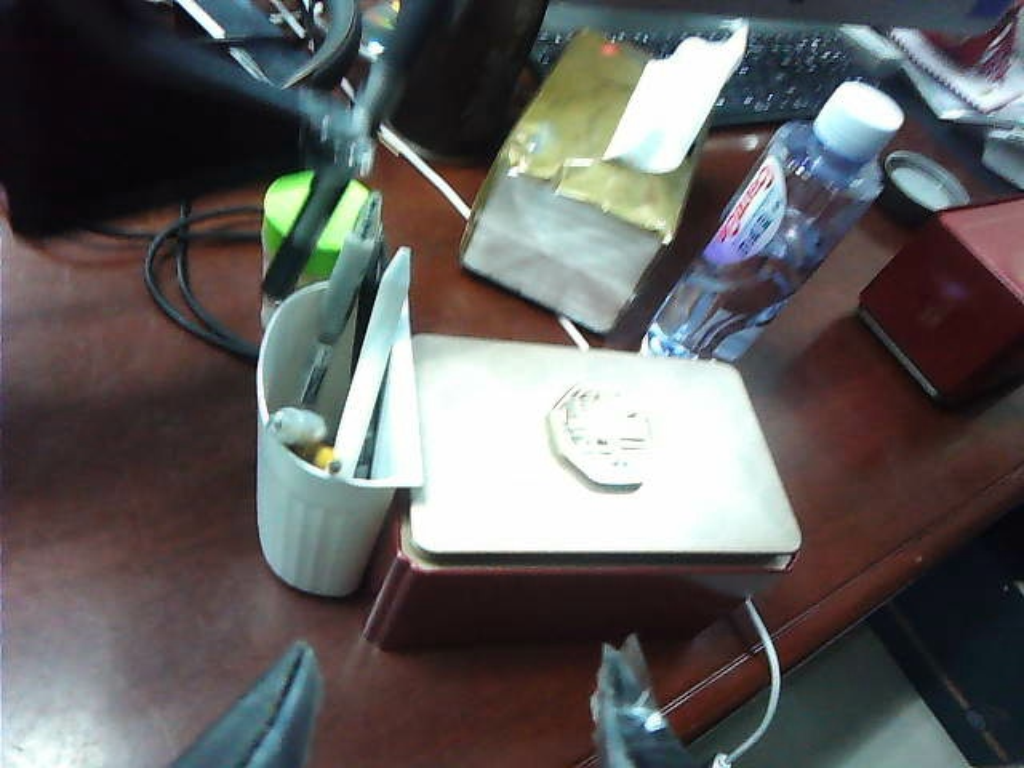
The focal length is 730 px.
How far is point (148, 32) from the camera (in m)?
0.188
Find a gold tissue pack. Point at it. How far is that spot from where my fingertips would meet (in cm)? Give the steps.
Where the fingertips would meet: at (453, 664), depth: about 9.6 cm
Gold tissue pack: at (586, 176), depth: about 38.5 cm
Forward = object depth - fingertip depth = 38.5 - 9.6 = 28.9 cm
Right of the fingertips: about 4.3 cm
Down from the fingertips: about -14.6 cm
Distance = sqrt(forward^2 + right^2 + down^2) = sqrt(28.9^2 + 4.3^2 + (-14.6)^2) = 32.7 cm
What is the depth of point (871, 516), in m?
0.423
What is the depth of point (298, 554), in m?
0.271
